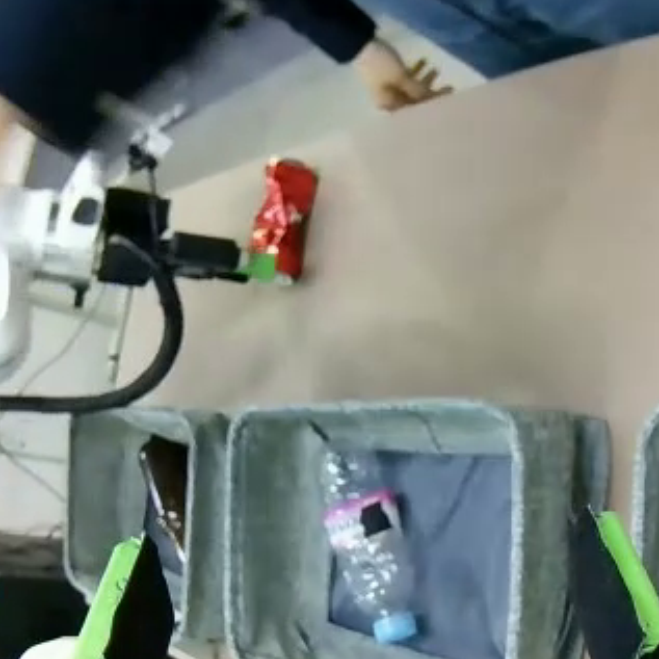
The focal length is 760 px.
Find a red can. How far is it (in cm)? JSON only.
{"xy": [285, 213], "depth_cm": 76.8}
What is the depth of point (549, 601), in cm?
44.2
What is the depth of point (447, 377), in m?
0.609
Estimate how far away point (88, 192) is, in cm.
64.3
